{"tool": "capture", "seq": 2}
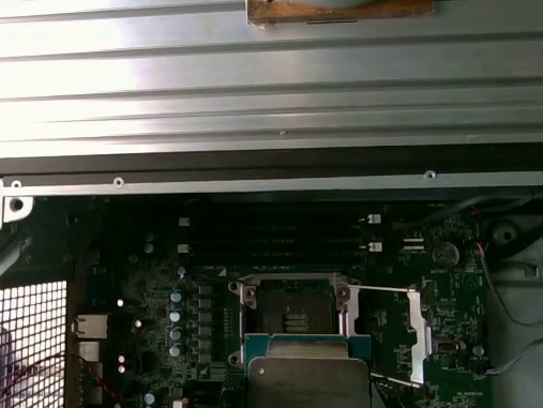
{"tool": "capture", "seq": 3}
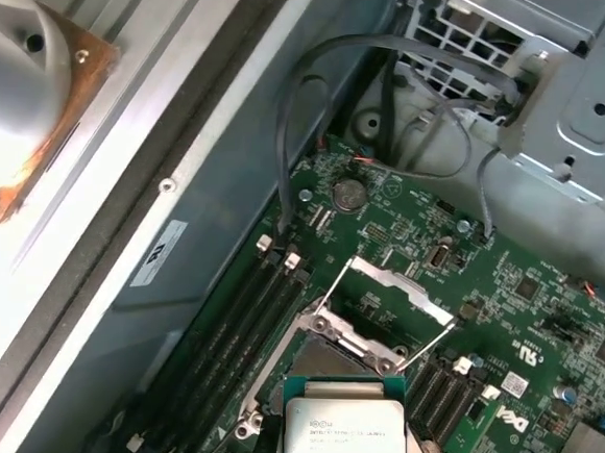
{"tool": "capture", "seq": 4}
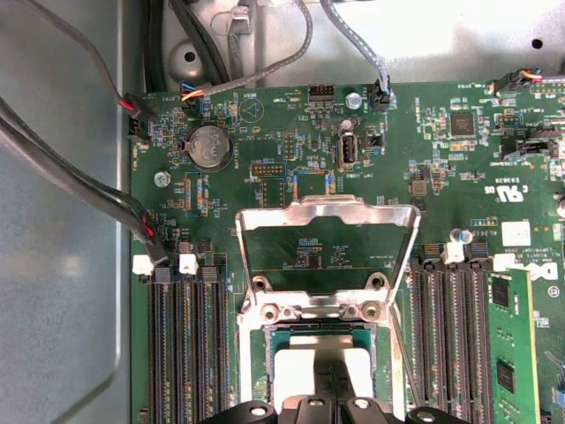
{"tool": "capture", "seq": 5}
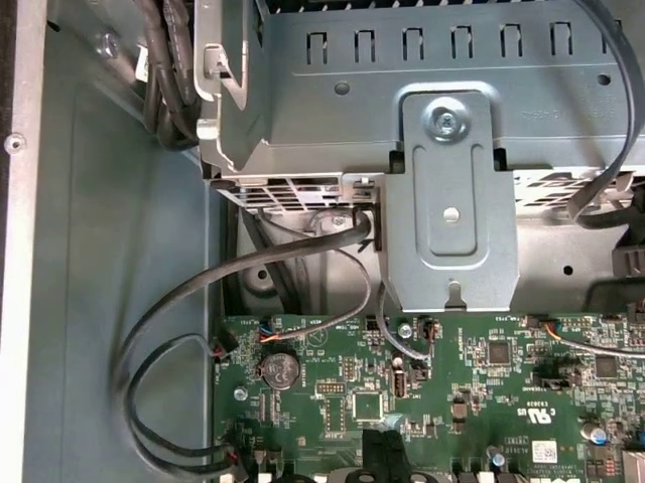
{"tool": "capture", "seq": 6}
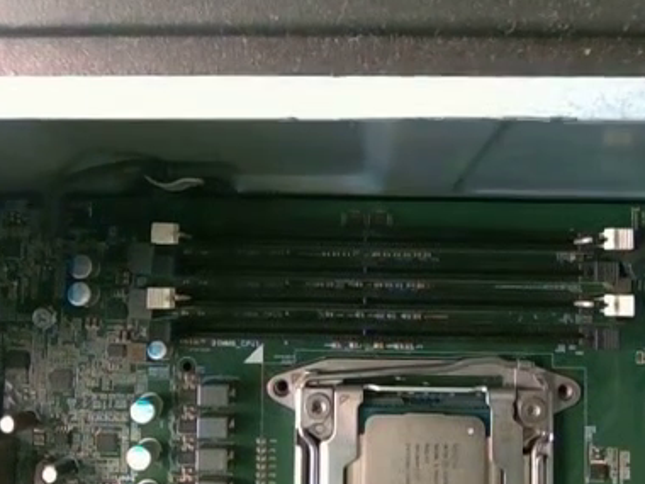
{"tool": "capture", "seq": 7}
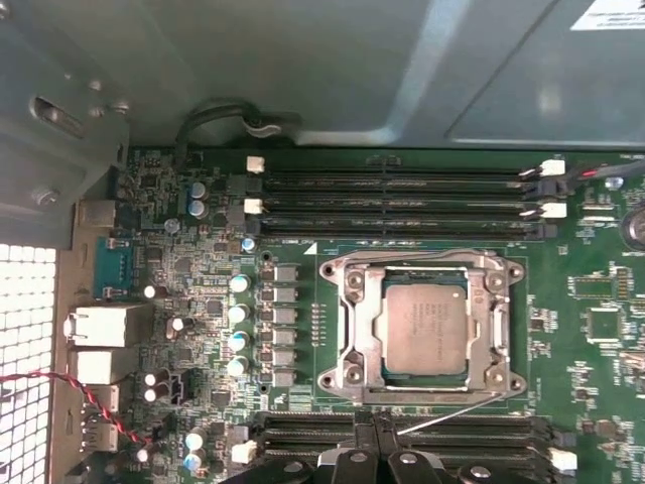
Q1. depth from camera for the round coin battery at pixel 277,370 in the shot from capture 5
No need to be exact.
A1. approximately 22 centimetres

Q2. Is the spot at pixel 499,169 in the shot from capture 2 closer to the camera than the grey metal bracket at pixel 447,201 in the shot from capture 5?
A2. no

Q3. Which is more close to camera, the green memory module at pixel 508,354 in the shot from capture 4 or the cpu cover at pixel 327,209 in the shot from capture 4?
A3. the cpu cover

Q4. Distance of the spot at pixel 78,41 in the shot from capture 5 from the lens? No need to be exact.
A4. approximately 12 centimetres

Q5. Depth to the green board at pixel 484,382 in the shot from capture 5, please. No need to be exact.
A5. approximately 22 centimetres

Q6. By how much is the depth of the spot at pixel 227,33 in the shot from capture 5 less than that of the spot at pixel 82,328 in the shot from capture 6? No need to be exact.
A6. 13 centimetres

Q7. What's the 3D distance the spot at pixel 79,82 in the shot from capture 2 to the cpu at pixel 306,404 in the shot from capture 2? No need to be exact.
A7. approximately 34 centimetres

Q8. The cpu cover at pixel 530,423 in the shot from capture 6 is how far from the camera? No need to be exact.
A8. approximately 21 centimetres

